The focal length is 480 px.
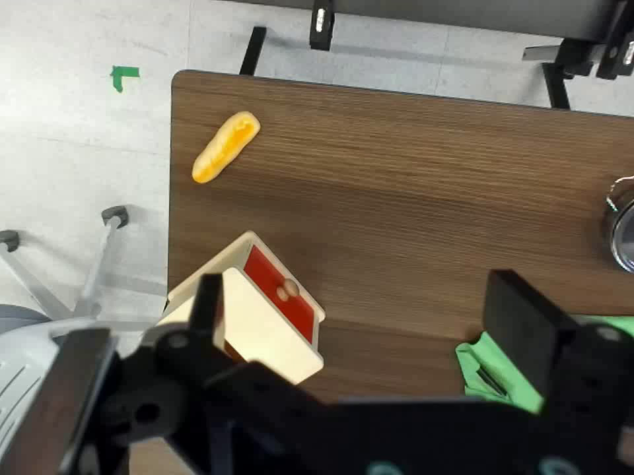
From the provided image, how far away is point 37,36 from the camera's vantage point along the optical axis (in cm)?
116.1

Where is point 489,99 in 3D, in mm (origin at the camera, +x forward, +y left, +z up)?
(1152, -392, 318)

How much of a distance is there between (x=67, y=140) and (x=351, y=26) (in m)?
0.797

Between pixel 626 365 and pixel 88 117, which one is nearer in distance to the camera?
pixel 626 365

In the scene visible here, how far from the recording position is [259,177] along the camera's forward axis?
1.844 ft

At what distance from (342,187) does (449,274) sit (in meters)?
0.165

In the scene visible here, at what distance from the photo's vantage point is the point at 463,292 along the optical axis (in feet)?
1.948

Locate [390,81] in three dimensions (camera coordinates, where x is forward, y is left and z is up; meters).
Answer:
(1.152, -0.170, 0.365)

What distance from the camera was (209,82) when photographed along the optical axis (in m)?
0.529

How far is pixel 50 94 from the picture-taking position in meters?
1.214

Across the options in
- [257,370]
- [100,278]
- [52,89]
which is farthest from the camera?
[100,278]

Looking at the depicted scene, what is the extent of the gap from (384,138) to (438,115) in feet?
0.196

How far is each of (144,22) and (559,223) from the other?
1024 millimetres

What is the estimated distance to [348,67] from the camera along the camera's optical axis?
3.761ft

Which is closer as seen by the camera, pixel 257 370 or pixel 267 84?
pixel 257 370

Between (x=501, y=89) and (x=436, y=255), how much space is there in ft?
2.376

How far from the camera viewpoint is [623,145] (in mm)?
521

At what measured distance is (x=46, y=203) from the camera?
133.6cm

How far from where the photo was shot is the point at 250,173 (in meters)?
0.561

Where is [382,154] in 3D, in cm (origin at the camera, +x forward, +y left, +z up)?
(54.3, -7.1, 9.1)

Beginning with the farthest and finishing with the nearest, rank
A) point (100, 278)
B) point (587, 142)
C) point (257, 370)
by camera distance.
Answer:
1. point (100, 278)
2. point (587, 142)
3. point (257, 370)

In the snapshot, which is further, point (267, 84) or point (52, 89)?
point (52, 89)

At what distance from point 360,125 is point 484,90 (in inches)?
28.77
